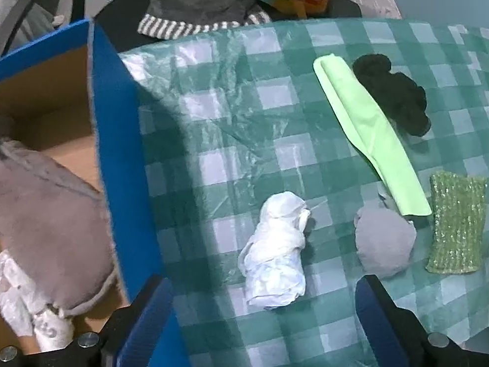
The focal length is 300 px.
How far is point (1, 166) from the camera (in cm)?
20.1
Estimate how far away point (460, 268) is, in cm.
26.8
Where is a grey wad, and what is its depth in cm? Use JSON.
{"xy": [383, 243], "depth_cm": 23.4}
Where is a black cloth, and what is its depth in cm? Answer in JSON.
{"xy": [393, 94], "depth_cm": 25.5}
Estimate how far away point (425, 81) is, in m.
0.294
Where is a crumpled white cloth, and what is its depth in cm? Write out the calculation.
Pixel: (276, 253)
Edge pixels: (270, 308), (276, 194)
Size in pixels = √((276 − 270)² + (308 − 194)²) = 114 px
Actual size ≈ 8.9 cm
Depth = focal length × actual size ÷ size in pixels = 300 × 8.9 ÷ 114 = 23.4 cm
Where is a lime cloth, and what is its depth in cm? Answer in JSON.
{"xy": [368, 134], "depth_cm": 26.9}
